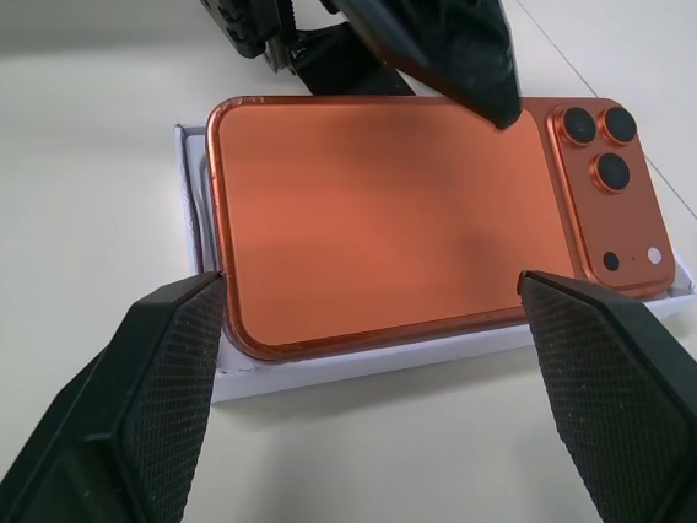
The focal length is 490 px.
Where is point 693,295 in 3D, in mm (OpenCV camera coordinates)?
(131, 13, 187)

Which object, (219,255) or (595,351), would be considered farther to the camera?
(219,255)

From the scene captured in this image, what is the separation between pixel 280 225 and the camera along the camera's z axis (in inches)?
4.99

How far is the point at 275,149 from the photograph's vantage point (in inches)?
5.23

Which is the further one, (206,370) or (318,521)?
(318,521)

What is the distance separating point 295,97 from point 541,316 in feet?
0.302

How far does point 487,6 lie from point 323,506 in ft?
0.414

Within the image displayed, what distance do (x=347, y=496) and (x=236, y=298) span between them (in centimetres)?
6.2

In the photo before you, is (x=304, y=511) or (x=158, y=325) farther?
(x=304, y=511)

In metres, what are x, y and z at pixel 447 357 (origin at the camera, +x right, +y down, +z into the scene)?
(0.031, 0.030, 0.152)

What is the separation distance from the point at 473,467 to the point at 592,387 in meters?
0.076

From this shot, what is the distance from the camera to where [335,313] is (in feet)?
0.418

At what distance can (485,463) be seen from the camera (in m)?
0.141

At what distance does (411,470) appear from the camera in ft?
0.452

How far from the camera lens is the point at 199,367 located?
3.21 inches

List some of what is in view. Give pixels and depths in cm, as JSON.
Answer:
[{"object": "shallow white box", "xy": [350, 365], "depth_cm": 13.5}]

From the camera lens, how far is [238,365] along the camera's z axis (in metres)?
0.121

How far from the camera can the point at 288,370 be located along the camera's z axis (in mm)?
127
